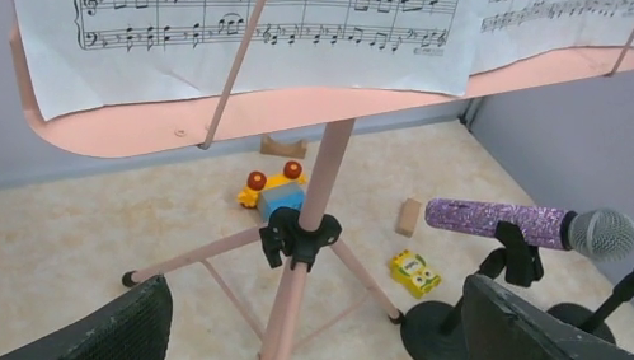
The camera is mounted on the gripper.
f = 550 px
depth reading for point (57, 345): 9.4 cm
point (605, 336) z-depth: 78.8 cm
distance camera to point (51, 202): 76.3 cm
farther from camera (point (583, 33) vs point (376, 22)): point (583, 33)
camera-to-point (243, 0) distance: 23.2 cm
